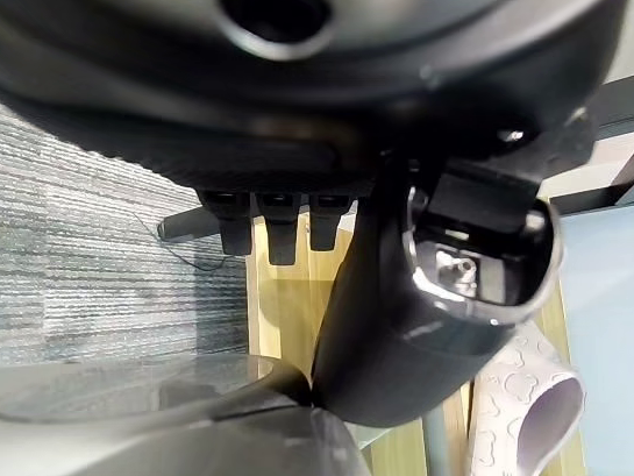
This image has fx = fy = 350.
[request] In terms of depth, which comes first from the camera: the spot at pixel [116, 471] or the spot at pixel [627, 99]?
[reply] The spot at pixel [116, 471].
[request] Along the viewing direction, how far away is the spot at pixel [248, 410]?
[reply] 102 millimetres.
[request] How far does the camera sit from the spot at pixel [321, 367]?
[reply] 97 millimetres.
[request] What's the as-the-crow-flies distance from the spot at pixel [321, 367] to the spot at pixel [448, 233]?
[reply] 54 millimetres.
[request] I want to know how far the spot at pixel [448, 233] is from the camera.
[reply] 65 millimetres.
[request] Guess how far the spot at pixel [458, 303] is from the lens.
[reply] 57 millimetres.
